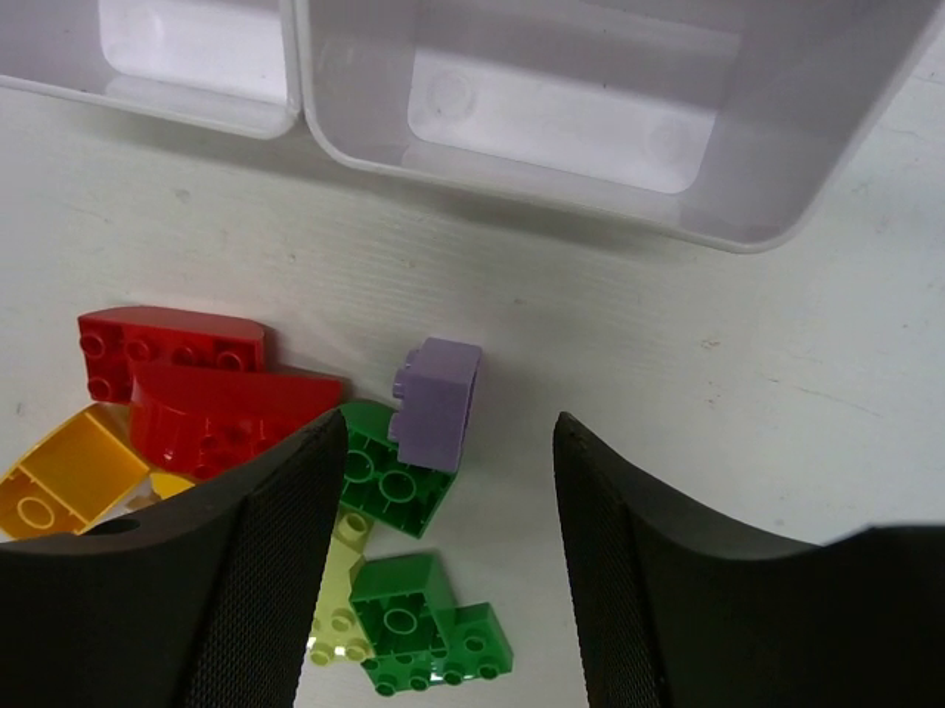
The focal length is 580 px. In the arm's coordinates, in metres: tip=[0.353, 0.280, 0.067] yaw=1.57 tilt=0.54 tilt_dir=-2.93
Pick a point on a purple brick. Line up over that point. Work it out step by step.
Purple brick: at (434, 382)
Spot straight below the gripper: (462, 390)
Error right in the image ≈ -0.008 m
Error up in the image ≈ 0.002 m
Image right, in the arm's axes = (cos(yaw), sin(yaw)) = (cos(1.57), sin(1.57)) = (0.001, 1.000)
Image up, in the arm's axes = (-sin(yaw), cos(yaw)) = (-1.000, 0.001)
Move = error right × image right + error up × image up = -0.008 × (0.001, 1.000) + 0.002 × (-1.000, 0.001) = (-0.002, -0.008) m
Goal = tip + move = (0.353, 0.280) + (-0.002, -0.008) = (0.351, 0.272) m
Distance to move = √((-0.002)² + (-0.008)²) = 0.008 m
Lined up before moving (within 0.02 m)? 0.008 < 0.02, so yes
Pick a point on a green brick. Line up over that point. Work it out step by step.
Green brick: at (402, 596)
Spot straight below the gripper: (462, 390)
Error right in the image ≈ -0.026 m
Error up in the image ≈ -0.096 m
Image right, in the arm's axes = (cos(yaw), sin(yaw)) = (cos(1.57), sin(1.57)) = (0.001, 1.000)
Image up, in the arm's axes = (-sin(yaw), cos(yaw)) = (-1.000, 0.001)
Move = error right × image right + error up × image up = -0.026 × (0.001, 1.000) + (-0.096) × (-1.000, 0.001) = (0.096, -0.026) m
Goal = tip + move = (0.353, 0.280) + (0.096, -0.026) = (0.449, 0.254) m
Distance to move = √(0.096² + (-0.026)²) = 0.099 m
Lined up before moving (within 0.02 m)? 0.099 ≥ 0.02, so no
